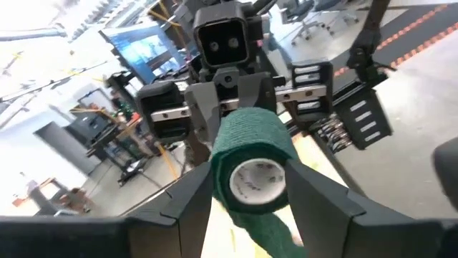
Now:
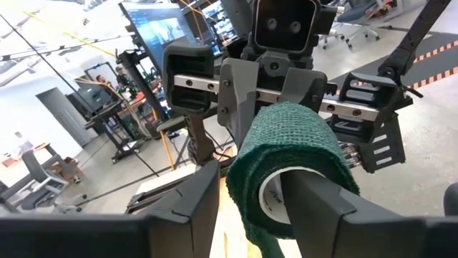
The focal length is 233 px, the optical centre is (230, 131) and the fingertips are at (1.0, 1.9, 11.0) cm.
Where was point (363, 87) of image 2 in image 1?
[307, 70]
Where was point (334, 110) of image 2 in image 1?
[290, 98]
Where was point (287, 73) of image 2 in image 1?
[238, 82]
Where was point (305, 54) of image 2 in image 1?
[251, 59]
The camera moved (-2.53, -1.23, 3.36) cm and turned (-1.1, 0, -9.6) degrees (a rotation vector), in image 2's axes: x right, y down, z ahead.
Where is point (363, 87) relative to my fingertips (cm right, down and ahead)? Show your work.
In image 1: (307, 70)
Lens distortion: small
With the camera's turn undone = (307, 70) rotated by (1.1, 0, 9.6) degrees = (317, 79)
Disparity in x = 317 - 363 = -46 px
Pixels from centre = 317 - 230 = 87 px
Depth = (focal length * move right - pixels from centre * move ahead) / disparity = (233 * (-2.53) - 87 * 3.36) / (-46) = (-589.49 - 292.32) / (-46) = -881.81 / (-46) = 19.2 cm
Right of the camera ≈ 11.1 cm
Down from the camera ≈ -3.7 cm
Offset = (right, down, depth) - fingertips = (11.1, -3.7, 19.2) - (1.0, 1.9, 11.0) = (10.1, -5.6, 8.2) cm
Would closing now pinch that exact spot? no
